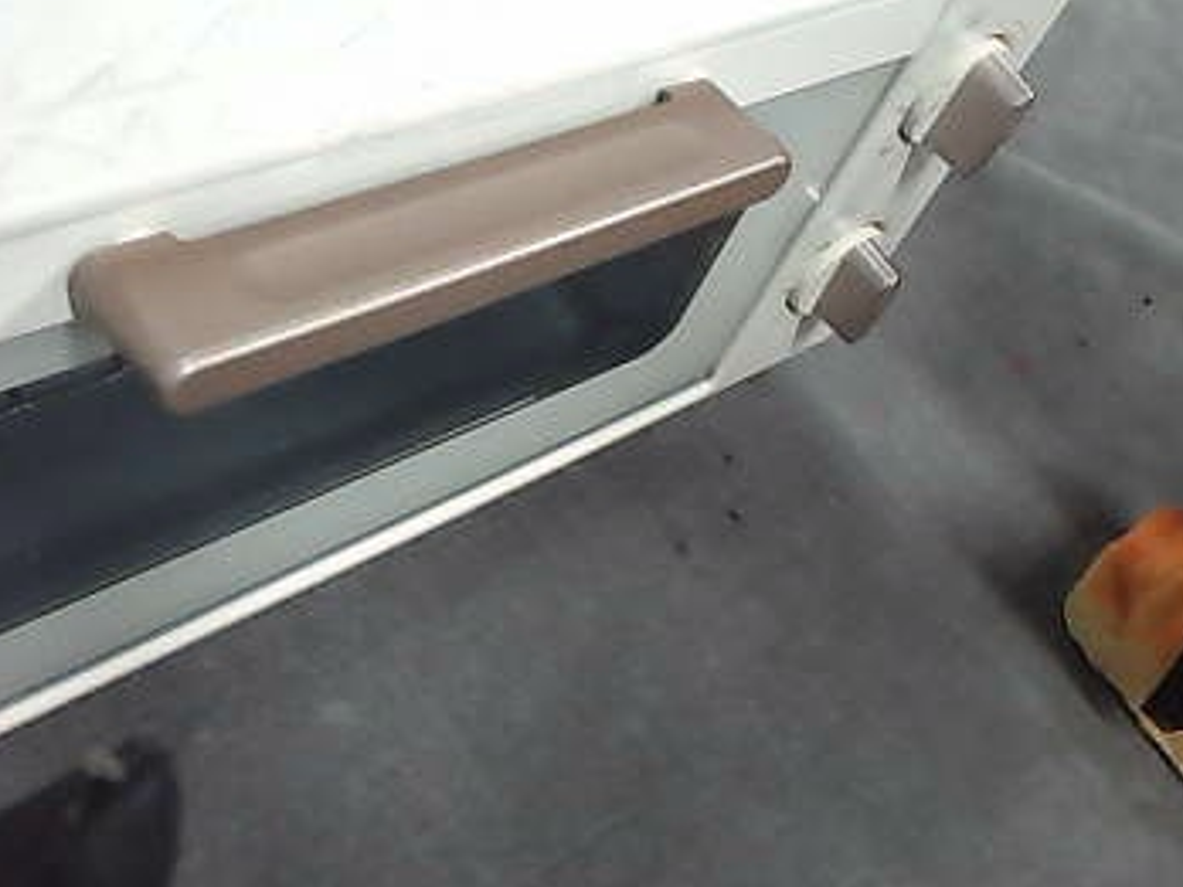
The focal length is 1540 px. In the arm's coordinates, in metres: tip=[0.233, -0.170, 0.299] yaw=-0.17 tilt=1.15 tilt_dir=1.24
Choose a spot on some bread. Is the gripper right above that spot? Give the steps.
Bread: pixel (1137, 599)
Where the gripper would land: below the image
Offset right in the image ≈ 0.215 m
Offset up in the image ≈ 0.234 m
Image right, in the arm's axes = (cos(yaw), sin(yaw)) = (cos(-0.17), sin(-0.17)) = (0.986, -0.169)
Image up, in the arm's axes = (-sin(yaw), cos(yaw)) = (0.169, 0.986)
Move = offset right × image right + offset up × image up = 0.215 × (0.986, -0.169) + 0.234 × (0.169, 0.986) = (0.252, 0.194) m
Target = tip + move = (0.233, -0.170) + (0.252, 0.194) = (0.485, 0.024) m
Distance to move = √(0.252² + 0.194²) = 0.318 m
Lined up (within 0.02 m)? 0.318 ≥ 0.02, so no
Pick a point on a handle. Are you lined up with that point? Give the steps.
Handle: pixel (433, 242)
Where the gripper would land: below the image
Offset right in the image ≈ -0.031 m
Offset up in the image ≈ 0.133 m
Image right, in the arm's axes = (cos(yaw), sin(yaw)) = (cos(-0.17), sin(-0.17)) = (0.986, -0.169)
Image up, in the arm's axes = (-sin(yaw), cos(yaw)) = (0.169, 0.986)
Move = offset right × image right + offset up × image up = -0.031 × (0.986, -0.169) + 0.133 × (0.169, 0.986) = (-0.008, 0.136) m
Target = tip + move = (0.233, -0.170) + (-0.008, 0.136) = (0.225, -0.034) m
Distance to move = √((-0.008)² + 0.136²) = 0.136 m
Lined up (within 0.02 m)? 0.136 ≥ 0.02, so no
